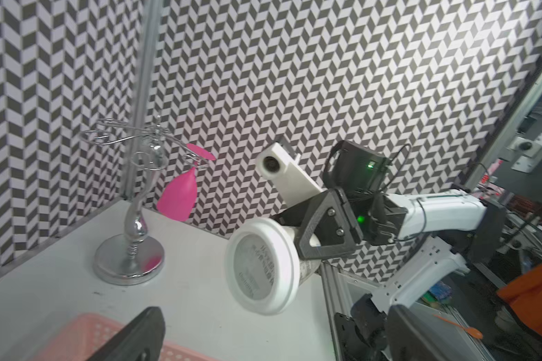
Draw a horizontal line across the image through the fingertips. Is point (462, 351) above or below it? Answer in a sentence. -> In the image, point (462, 351) is below the fingertips.
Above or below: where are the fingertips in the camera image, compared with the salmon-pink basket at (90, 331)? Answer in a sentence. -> The fingertips appear above the salmon-pink basket at (90, 331) in the camera image.
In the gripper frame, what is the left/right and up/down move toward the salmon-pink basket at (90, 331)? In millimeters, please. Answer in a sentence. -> To line the gripper up with the salmon-pink basket at (90, 331) in its own frame, it should move 278mm to the left and 283mm down.
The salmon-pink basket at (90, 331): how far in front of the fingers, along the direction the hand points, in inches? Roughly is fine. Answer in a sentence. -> Ignoring sideways offset, the salmon-pink basket at (90, 331) is ahead of the fingertips along the gripper's pointing direction by 7in.
